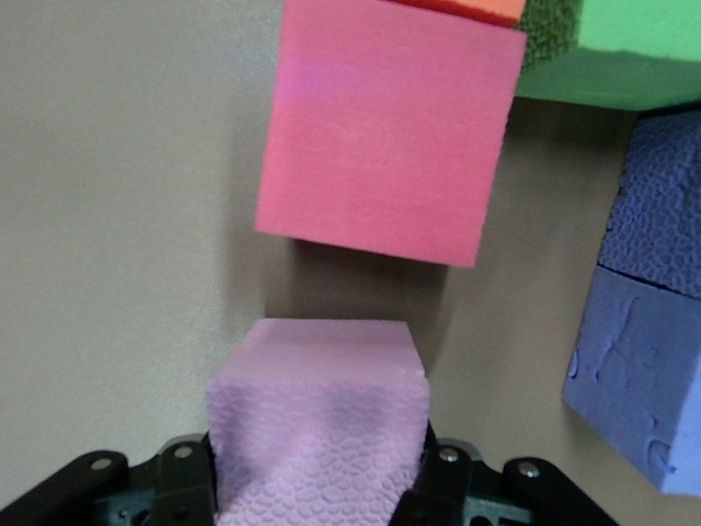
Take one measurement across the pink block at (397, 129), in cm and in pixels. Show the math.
True size ≈ 5.7 cm
Edges: (274, 108), (500, 147)
Apparent size = √((500 - 274)² + (147 - 108)²) = 229 px
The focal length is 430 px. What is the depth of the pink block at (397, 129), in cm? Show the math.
Distance from the camera = focal length × true size / apparent size = 430 × 5.7 / 229 = 10.7 cm
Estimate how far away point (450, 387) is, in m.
0.185
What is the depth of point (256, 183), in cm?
16.2
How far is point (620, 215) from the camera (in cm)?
16.5
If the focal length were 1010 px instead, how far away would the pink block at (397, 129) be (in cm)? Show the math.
Distance from the camera = focal length × true size / apparent size = 1010 × 5.7 / 229 = 25.1 cm
